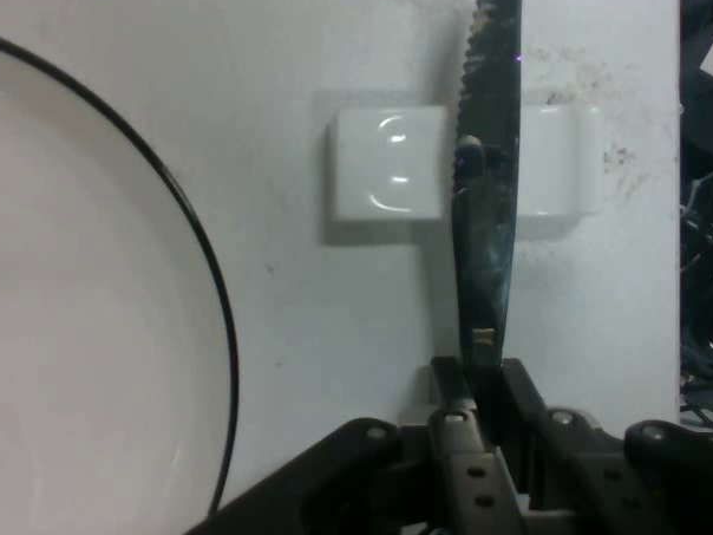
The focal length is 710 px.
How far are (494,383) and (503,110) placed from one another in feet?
0.217

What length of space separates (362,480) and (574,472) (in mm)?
36

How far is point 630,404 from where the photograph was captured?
204 mm

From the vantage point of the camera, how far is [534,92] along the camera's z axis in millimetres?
199

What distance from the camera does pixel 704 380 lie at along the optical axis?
0.616 metres

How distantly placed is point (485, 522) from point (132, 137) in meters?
0.128

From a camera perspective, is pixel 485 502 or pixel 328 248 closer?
pixel 485 502

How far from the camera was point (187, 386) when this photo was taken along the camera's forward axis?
7.76 inches

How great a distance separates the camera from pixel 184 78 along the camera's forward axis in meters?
0.197

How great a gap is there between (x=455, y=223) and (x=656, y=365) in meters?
0.077

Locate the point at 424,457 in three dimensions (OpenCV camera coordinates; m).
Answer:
(0.013, 0.036, 0.136)

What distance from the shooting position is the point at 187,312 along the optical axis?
196 millimetres

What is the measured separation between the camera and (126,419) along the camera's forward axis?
7.77 inches

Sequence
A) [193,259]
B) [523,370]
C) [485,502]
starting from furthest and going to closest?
[193,259], [523,370], [485,502]

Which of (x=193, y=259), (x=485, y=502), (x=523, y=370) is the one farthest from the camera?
(x=193, y=259)

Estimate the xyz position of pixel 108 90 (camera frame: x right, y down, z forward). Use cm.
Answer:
(-6.7, -4.8, 19.6)

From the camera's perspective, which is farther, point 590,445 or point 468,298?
point 468,298

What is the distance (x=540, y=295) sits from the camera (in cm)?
20.2

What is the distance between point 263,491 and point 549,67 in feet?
0.467

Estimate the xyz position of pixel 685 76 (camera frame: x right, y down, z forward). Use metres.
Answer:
(0.209, -0.122, 0.458)

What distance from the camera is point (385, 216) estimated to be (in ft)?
0.613

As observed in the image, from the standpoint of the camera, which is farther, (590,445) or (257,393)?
(257,393)
